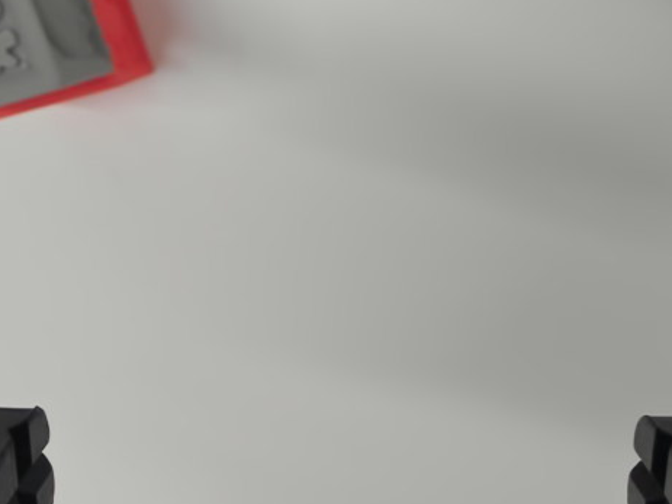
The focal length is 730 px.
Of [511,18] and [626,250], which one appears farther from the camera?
[626,250]

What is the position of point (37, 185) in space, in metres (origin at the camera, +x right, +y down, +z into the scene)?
(-0.135, -0.030, 0.338)

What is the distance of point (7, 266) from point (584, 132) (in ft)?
0.888

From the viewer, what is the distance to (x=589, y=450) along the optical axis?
36.8 centimetres

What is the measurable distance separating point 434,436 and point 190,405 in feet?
0.402

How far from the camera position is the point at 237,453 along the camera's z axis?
37.7 cm

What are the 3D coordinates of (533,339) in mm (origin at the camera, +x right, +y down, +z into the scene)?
(94, 42, 351)

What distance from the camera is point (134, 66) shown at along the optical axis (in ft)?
0.981

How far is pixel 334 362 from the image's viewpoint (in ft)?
1.177

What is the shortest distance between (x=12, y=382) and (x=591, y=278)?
11.19 inches

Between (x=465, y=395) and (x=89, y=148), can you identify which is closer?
(x=89, y=148)

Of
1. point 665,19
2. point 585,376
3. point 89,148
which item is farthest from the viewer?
point 585,376

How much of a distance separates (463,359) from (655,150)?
12.9cm

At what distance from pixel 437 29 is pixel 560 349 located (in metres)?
0.161

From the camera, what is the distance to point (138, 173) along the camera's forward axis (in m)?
0.334

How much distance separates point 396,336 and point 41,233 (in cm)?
17.3

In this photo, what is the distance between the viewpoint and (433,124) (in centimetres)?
32.1

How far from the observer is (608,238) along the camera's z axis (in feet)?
1.095

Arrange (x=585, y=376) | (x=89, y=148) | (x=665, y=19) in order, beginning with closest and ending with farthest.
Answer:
(x=665, y=19) < (x=89, y=148) < (x=585, y=376)

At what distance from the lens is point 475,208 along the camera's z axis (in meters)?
0.332

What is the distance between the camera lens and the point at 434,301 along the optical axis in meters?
0.347

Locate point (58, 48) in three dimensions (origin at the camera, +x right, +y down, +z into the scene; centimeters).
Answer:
(-8.4, -6.2, 22.6)
